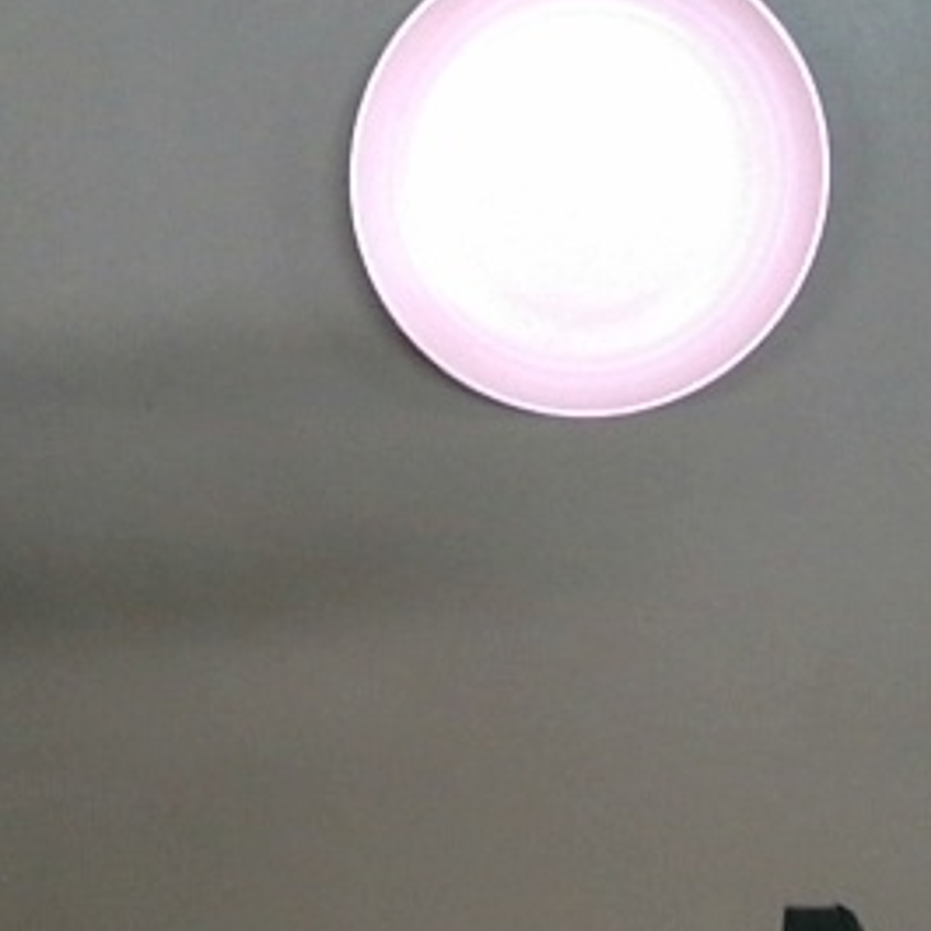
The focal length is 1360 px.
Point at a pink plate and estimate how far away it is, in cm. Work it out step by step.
Pixel: (586, 173)
Opposite edges: (417, 347), (761, 3)
Size in pixels = √((761 − 417)² + (347 − 3)²) = 486 px
Real size ≈ 19.7 cm
Depth = focal length × real size ÷ size in pixels = 1360 × 19.7 ÷ 486 = 55.1 cm
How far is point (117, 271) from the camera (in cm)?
59.0
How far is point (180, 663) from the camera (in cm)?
62.7
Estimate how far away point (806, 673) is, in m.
0.619
